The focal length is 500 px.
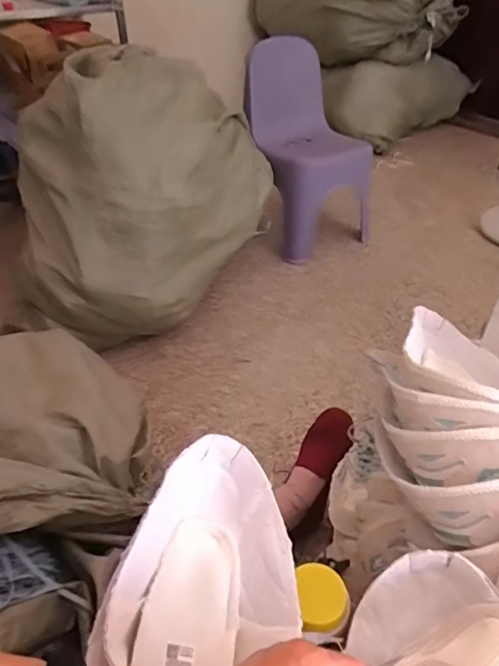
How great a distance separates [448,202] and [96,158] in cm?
128.3

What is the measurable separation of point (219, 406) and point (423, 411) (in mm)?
702

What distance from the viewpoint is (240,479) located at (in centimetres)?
48.2

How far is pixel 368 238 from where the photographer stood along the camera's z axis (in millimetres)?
1591

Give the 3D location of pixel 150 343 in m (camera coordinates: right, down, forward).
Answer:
(-0.248, 0.026, 1.255)

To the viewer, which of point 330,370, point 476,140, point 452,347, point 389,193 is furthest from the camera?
point 476,140

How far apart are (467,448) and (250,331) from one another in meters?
0.844

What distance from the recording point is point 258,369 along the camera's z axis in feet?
3.941

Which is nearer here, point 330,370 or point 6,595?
point 6,595

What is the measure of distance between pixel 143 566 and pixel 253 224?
1.075 metres

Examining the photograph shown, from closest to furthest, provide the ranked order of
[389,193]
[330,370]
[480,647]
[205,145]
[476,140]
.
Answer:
[480,647]
[205,145]
[330,370]
[389,193]
[476,140]

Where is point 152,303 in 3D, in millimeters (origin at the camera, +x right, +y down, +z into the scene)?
(-226, -68, 1169)

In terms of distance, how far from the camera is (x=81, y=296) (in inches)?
44.58

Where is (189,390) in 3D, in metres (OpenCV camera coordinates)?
(-0.144, 0.139, 1.214)

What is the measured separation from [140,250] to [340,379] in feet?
1.828

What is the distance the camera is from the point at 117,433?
0.791 meters

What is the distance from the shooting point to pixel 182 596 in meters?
0.416

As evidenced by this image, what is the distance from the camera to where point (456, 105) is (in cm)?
227.6

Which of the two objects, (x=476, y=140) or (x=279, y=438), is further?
(x=476, y=140)

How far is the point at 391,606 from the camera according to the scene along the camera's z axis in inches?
17.35

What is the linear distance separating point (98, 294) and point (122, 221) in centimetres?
17.2

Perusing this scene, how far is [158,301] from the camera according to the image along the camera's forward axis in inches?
46.44
